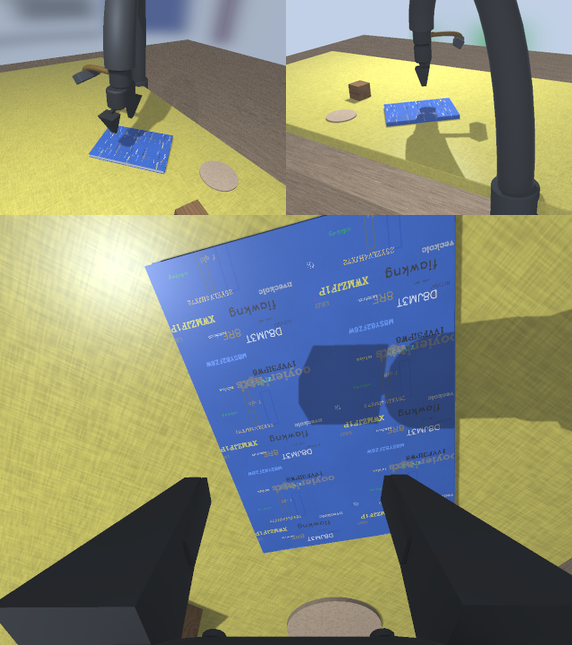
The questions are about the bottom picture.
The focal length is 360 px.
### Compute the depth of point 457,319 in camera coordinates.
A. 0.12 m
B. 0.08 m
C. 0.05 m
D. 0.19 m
D

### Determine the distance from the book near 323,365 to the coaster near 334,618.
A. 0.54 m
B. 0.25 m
B

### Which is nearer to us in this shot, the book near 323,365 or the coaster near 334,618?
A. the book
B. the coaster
A

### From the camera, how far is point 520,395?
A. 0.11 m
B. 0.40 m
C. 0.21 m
C

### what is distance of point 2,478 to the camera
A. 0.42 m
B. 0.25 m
B

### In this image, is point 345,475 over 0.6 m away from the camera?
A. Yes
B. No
B

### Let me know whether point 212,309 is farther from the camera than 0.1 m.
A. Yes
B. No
A

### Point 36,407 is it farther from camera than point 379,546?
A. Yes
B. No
B

